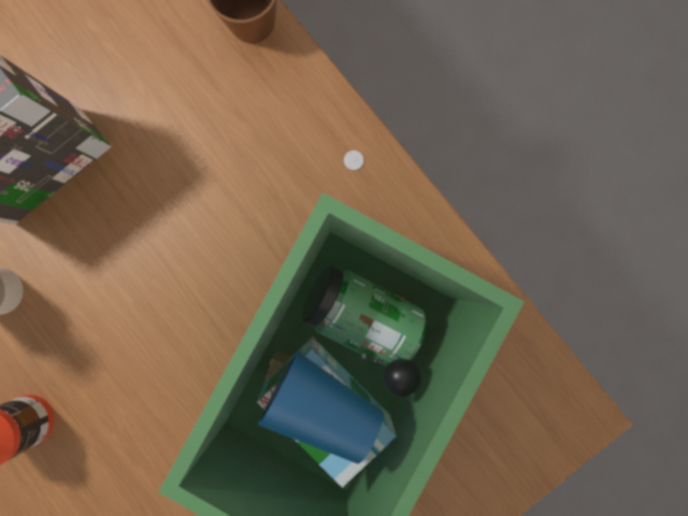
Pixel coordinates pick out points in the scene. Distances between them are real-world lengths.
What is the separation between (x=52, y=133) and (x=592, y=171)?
147.3cm

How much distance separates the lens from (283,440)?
0.703 meters

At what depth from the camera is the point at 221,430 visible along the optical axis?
0.668 metres

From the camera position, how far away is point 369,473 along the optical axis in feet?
2.098

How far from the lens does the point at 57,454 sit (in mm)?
700

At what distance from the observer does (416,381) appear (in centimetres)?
57.9

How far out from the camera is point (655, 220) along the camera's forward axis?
1644 millimetres

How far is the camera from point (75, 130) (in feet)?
2.035

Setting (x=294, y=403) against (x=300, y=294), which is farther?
(x=300, y=294)

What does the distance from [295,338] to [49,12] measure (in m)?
0.532

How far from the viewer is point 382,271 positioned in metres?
0.713

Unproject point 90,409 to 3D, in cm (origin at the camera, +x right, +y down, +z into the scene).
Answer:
(-32.3, 19.3, 70.2)

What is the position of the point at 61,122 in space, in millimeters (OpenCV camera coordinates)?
(-301, -145, 586)

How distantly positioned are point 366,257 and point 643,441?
1.323 metres

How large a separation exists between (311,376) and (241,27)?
0.414 meters

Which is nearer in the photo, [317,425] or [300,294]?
[317,425]
